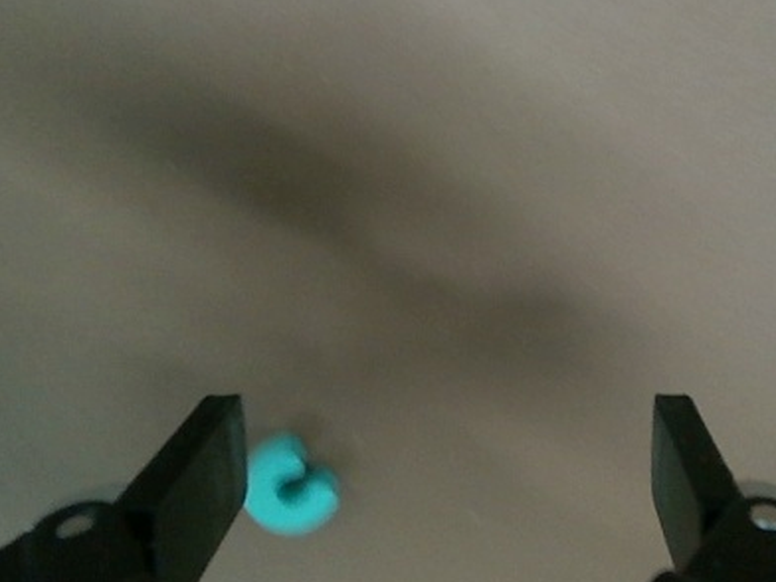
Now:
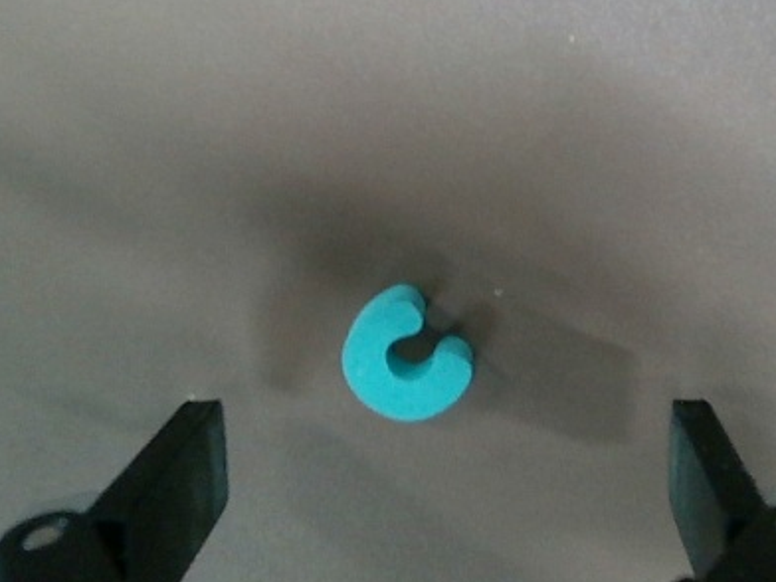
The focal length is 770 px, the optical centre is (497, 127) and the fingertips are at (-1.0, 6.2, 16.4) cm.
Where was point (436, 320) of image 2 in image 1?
[314, 461]
